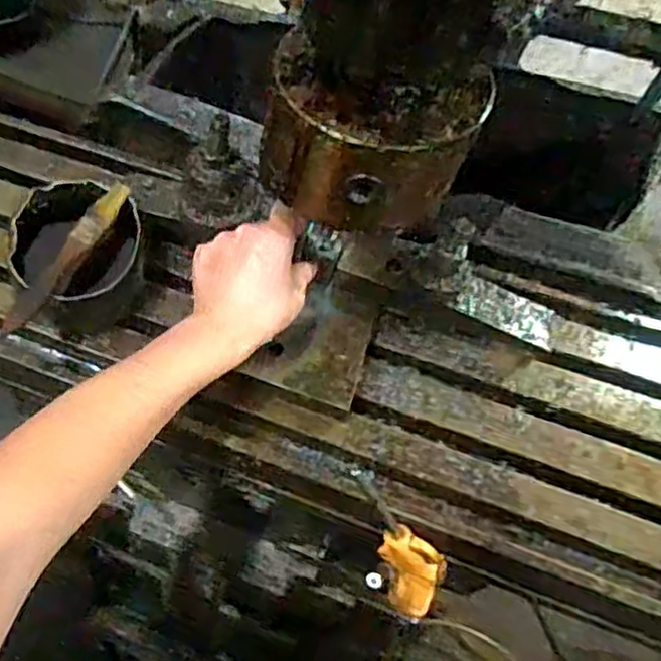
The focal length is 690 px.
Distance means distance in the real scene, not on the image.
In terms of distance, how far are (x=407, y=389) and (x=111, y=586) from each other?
31.6 cm

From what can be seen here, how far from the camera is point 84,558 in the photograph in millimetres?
584

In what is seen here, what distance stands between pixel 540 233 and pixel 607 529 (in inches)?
9.29

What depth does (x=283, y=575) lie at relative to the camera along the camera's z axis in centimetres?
62.5

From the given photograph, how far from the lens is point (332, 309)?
0.551m

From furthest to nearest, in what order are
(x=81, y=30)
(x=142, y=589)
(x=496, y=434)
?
(x=81, y=30)
(x=142, y=589)
(x=496, y=434)

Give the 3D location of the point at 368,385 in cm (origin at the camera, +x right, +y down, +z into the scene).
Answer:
(2.2, 4.2, 54.5)

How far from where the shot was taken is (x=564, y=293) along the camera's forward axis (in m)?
0.635

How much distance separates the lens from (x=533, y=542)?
0.533 m

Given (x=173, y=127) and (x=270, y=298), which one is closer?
(x=270, y=298)

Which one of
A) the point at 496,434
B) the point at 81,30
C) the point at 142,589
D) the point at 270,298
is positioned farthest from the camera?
the point at 81,30

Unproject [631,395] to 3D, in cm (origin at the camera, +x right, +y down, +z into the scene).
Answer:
(21.2, 4.9, 59.2)

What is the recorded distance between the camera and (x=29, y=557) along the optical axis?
1.022ft

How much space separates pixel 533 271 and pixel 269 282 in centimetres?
26.4

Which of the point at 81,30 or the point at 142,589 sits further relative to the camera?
the point at 81,30

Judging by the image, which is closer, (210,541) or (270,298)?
(270,298)

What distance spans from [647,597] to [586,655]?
91.4 cm

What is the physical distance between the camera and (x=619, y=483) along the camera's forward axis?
558 mm

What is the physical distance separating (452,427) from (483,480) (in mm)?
42

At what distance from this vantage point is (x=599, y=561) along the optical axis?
0.529 meters

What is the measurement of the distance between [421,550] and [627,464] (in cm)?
16.5

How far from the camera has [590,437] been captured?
0.569m

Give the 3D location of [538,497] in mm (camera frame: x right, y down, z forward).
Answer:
(134, 116, 535)
